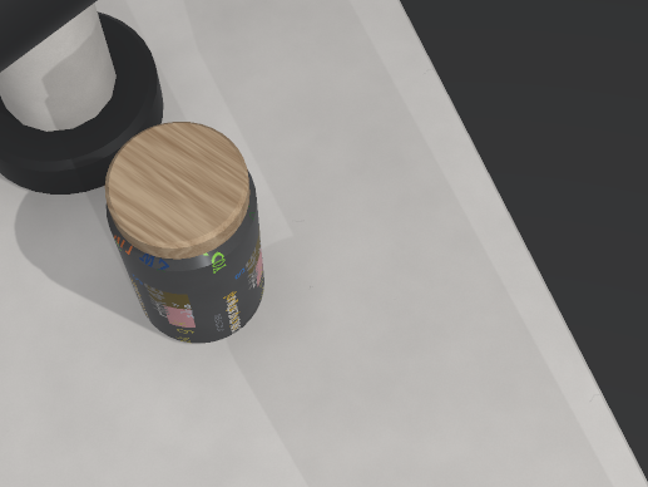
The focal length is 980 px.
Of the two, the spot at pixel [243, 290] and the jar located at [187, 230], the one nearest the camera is the jar located at [187, 230].
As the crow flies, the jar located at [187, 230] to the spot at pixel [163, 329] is 4.3 inches.
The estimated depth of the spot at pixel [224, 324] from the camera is 19.7 inches.
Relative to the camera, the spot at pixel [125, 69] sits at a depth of 21.7 inches.
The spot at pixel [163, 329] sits 20.0 inches from the camera.
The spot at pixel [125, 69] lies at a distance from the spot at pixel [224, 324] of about 6.4 inches.
